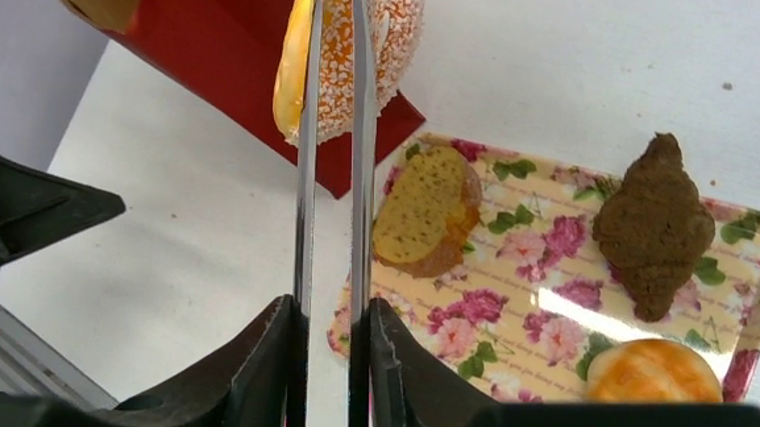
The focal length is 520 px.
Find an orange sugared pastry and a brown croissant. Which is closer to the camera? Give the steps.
Orange sugared pastry: at (378, 7), depth ≈ 14.2 cm
Brown croissant: at (652, 224), depth ≈ 33.6 cm
Depths: 14.2 < 33.6
Closer to the camera: orange sugared pastry
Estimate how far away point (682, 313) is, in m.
0.36
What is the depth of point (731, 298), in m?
0.35
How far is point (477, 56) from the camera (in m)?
0.47
